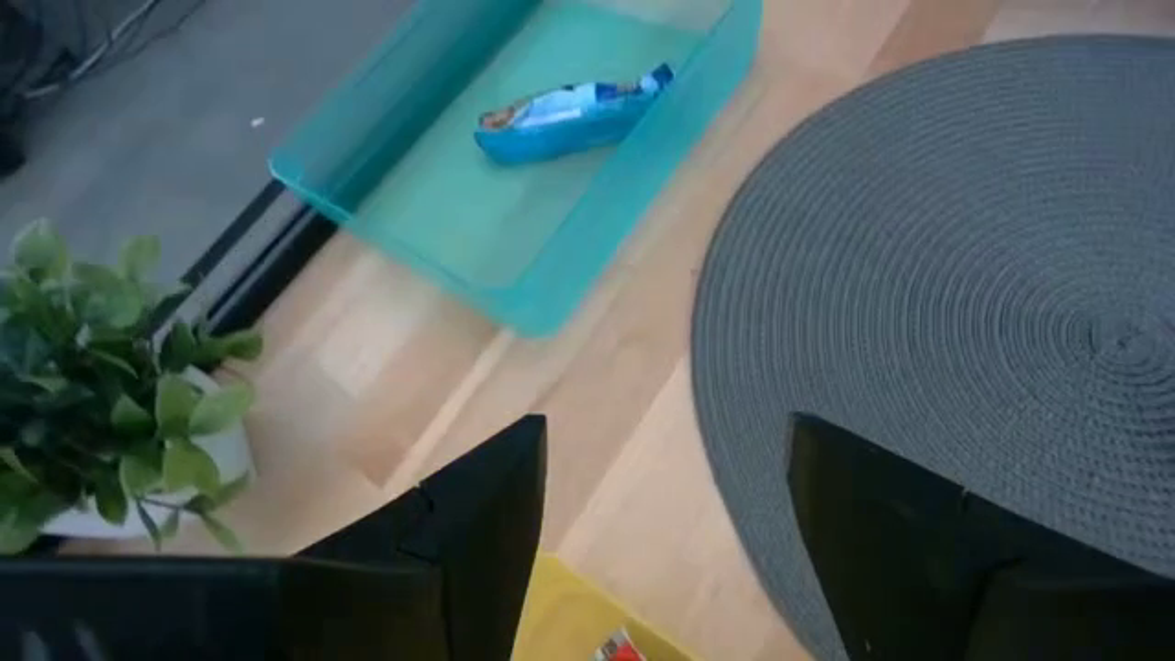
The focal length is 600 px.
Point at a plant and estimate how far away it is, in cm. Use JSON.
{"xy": [103, 414], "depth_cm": 24.3}
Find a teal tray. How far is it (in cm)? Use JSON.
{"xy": [511, 232], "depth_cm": 35.5}
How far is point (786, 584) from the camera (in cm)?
24.2
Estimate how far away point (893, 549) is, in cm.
7.2
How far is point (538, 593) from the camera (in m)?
0.26
